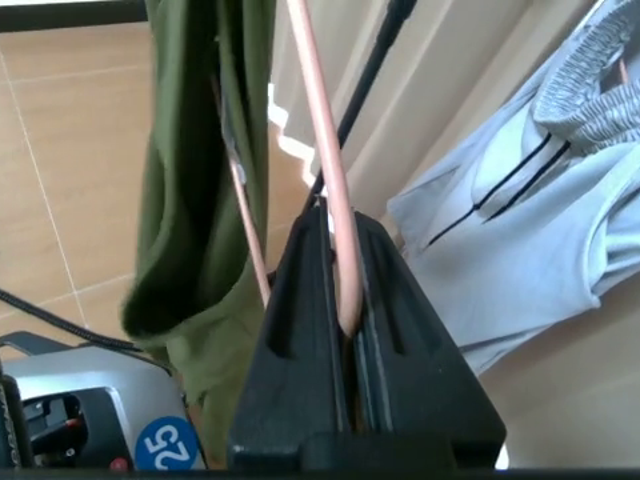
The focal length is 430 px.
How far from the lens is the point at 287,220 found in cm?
132.4

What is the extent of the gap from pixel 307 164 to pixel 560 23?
85.9cm

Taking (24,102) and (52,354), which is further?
(24,102)

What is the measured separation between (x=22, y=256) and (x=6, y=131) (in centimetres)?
45.3

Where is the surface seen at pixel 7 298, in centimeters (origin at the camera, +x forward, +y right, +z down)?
(101.4, -74.9, 13.9)

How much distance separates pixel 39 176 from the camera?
3.982 ft

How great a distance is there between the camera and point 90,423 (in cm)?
71.2

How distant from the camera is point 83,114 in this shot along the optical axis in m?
1.360

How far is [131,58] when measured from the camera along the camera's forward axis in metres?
1.518

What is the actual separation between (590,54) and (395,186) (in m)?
0.745

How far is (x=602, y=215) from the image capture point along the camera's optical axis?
290 millimetres

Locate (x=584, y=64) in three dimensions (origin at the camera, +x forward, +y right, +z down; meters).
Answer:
(0.440, 0.264, -0.175)

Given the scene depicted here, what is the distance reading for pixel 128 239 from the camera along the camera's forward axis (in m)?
1.176

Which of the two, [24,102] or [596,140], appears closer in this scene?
[596,140]

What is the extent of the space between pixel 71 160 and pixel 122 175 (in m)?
0.155

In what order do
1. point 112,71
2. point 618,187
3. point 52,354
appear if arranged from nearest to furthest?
point 618,187
point 52,354
point 112,71

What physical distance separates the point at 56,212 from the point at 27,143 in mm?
278

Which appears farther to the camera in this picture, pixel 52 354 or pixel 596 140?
pixel 52 354

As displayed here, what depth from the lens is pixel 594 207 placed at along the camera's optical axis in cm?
30.3

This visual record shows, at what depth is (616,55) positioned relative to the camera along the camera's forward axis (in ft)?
1.431

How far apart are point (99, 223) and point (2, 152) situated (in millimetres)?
383

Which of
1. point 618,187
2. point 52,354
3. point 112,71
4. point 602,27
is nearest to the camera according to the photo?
point 618,187

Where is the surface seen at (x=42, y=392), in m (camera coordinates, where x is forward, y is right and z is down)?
(0.703, -0.461, 0.254)
